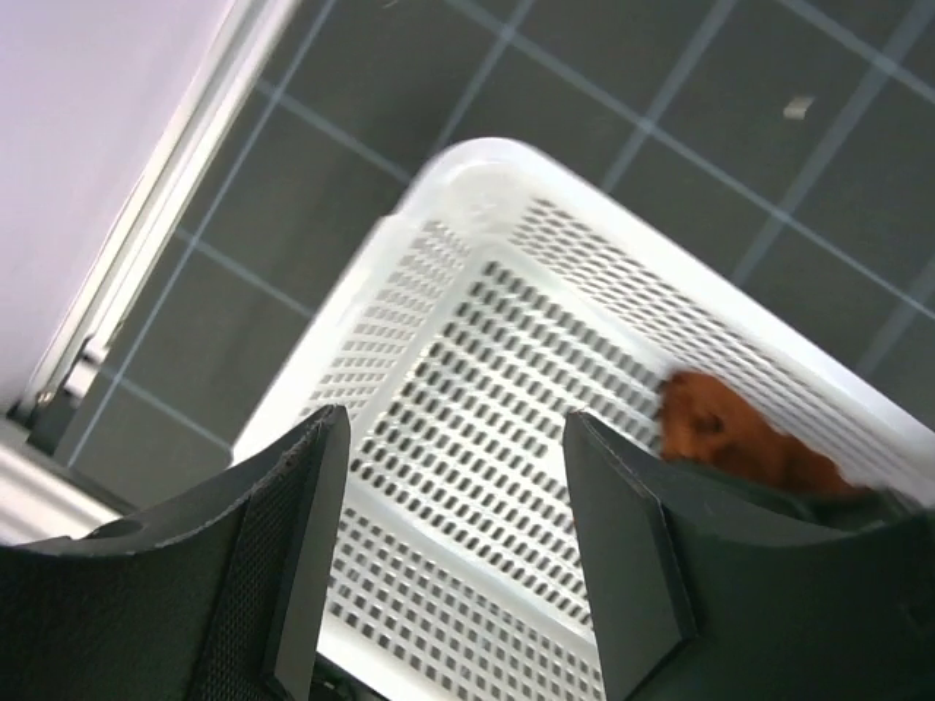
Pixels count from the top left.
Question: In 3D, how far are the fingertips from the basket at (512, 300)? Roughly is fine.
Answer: 23 cm

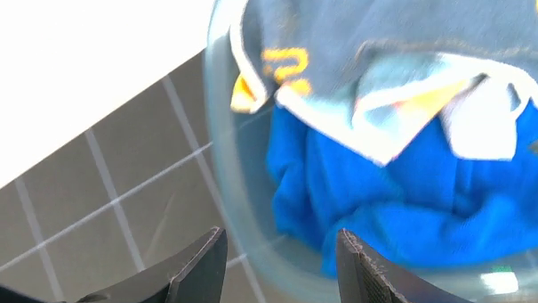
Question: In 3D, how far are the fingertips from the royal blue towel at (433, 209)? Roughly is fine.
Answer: 13 cm

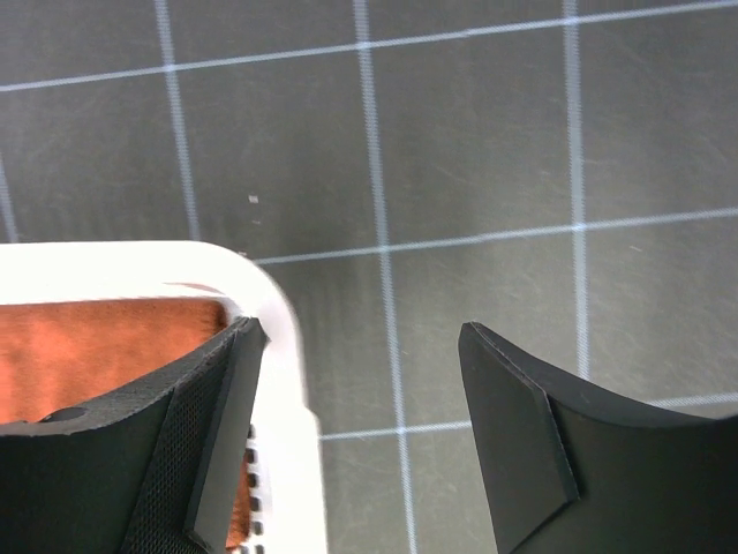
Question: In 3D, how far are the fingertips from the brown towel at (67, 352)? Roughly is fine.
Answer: 18 cm

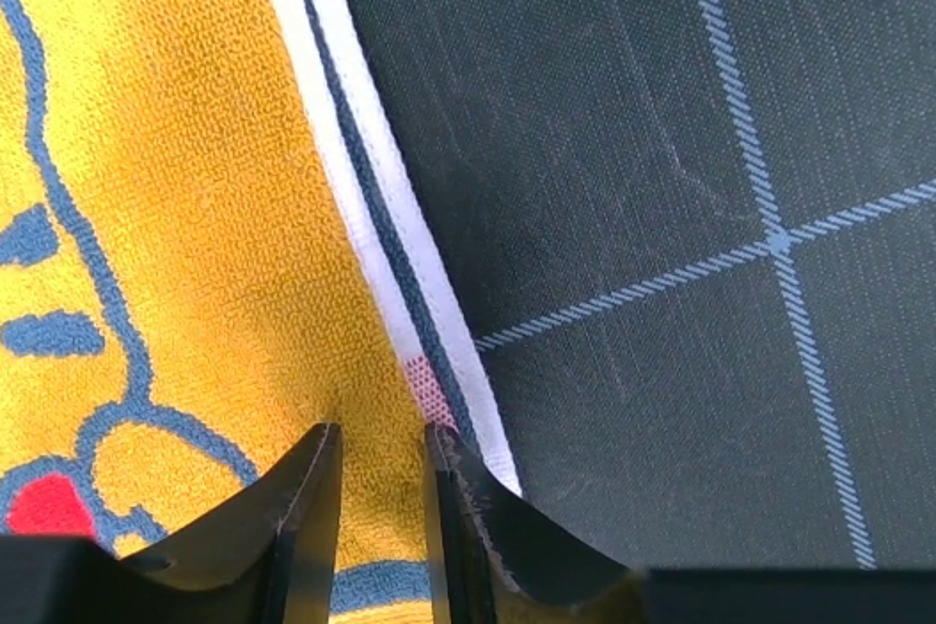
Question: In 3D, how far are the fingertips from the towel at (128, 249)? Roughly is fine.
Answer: 7 cm

